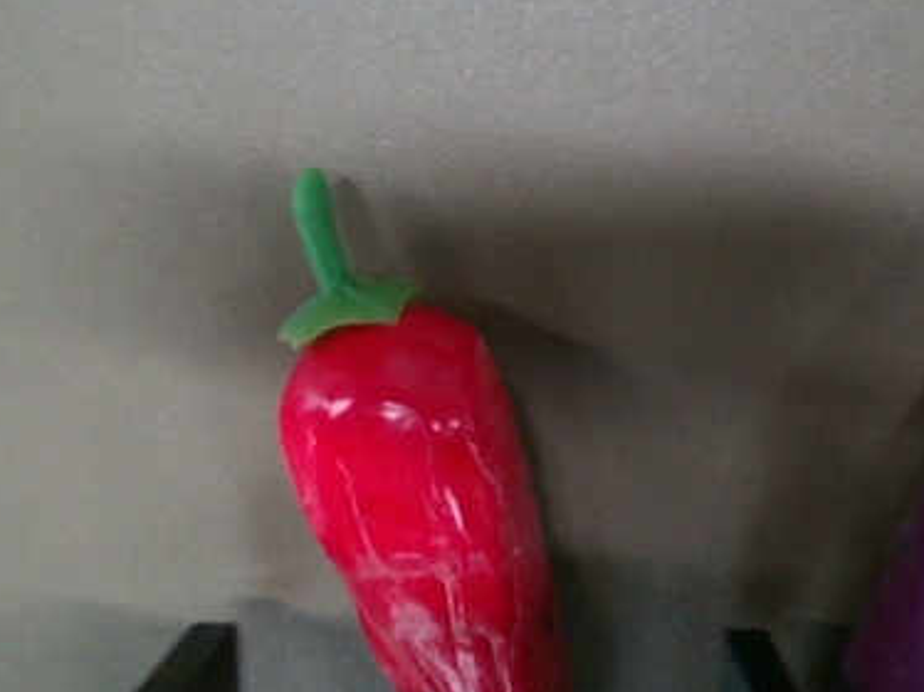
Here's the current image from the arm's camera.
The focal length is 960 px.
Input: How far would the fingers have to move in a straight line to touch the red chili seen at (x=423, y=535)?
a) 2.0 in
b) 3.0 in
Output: a)
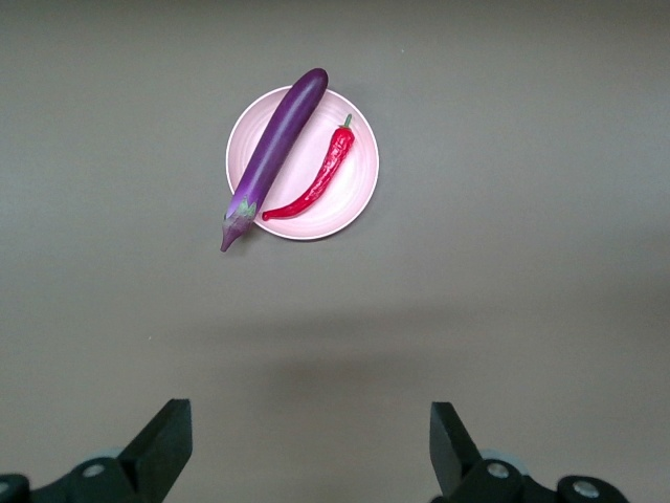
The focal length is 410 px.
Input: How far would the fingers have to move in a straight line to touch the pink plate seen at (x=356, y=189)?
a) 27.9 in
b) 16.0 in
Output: b)
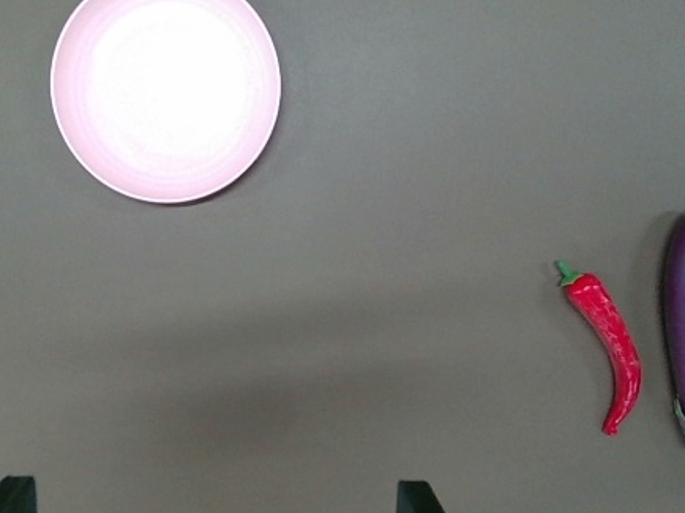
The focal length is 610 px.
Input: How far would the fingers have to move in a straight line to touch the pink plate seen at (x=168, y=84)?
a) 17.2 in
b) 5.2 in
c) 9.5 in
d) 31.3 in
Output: a)
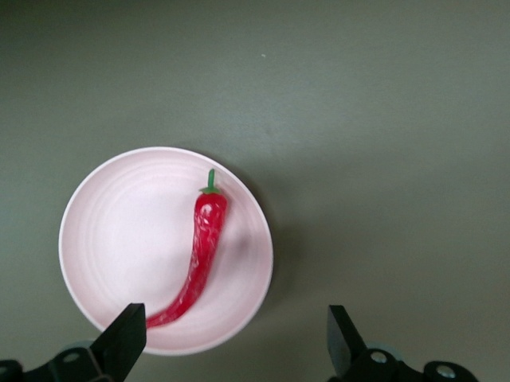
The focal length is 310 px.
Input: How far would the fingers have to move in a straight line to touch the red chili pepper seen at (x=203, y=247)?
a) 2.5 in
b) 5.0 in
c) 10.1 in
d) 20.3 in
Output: b)
